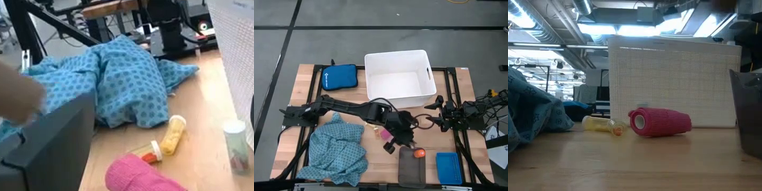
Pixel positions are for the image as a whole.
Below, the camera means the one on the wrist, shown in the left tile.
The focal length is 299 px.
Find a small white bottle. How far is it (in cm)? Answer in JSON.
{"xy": [236, 147], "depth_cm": 33.8}
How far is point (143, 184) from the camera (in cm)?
32.1
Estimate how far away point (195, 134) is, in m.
0.44
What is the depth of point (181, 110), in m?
0.51
